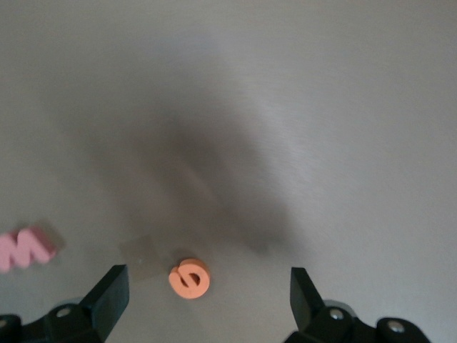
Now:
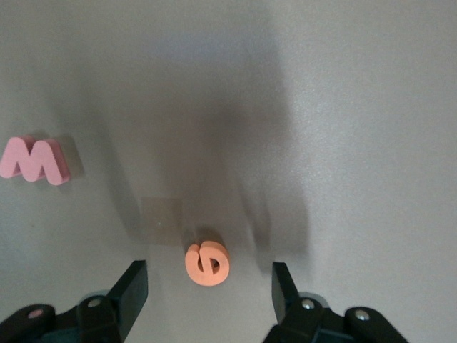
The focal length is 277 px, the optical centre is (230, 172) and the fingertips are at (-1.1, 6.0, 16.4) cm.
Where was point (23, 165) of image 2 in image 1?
[16, 254]
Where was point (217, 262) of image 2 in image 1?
[196, 275]
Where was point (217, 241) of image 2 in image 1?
[191, 257]
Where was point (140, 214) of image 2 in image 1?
[120, 259]
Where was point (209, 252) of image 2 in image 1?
[186, 269]
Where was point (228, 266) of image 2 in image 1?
[206, 275]
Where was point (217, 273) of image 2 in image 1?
[200, 284]
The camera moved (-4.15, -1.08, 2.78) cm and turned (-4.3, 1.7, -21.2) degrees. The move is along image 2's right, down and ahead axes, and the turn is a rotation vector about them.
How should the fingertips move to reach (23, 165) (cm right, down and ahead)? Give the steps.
Same point in image 1: (16, 254)
Lens distortion: small, but the shift is too small to rely on once the turn is undone
Estimated depth ≈ 15.1 cm
Right of the camera = (x − centre x) × depth / focal length = (23 − 230) × 15.1 / 277 = -11.3 cm
Down from the camera = (y − centre y) × depth / focal length = (165 − 172) × 15.1 / 277 = -0.4 cm
Offset = (right, down, depth) − fingertips = (-11.3, -0.4, 15.1) − (-1.1, 6.0, 16.4) = (-10.2, -6.4, -1.3) cm
Is that point where the fingertips would close? no
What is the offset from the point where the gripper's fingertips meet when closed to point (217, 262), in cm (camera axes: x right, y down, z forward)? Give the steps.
Same point in image 1: (196, 275)
Lens distortion: small
Without the rotation = (196, 275) rotated by (4.3, -1.7, 21.2) degrees = (158, 233)
Parallax in x = 158 − 217 = -59 px
Pixels from centre = 158 − 230 = -72 px
Depth = (focal length × move right − pixels from centre × move ahead) / parallax = (277 × (-4.15) − (-72) × 2.78) / (-59) = (-1149.55 − (-200.16)) / (-59) = -949.39 / (-59) = 16.1 cm
Right of the camera = (x − centre x) × depth / focal length = (217 − 230) × 16.1 / 277 = -0.8 cm
Down from the camera = (y − centre y) × depth / focal length = (262 − 172) × 16.1 / 277 = 5.2 cm
Offset = (right, down, depth) − fingertips = (-0.8, 5.2, 16.1) − (-1.1, 6.0, 16.4) = (0.3, -0.8, -0.3) cm
Is that point where the fingertips would close? yes
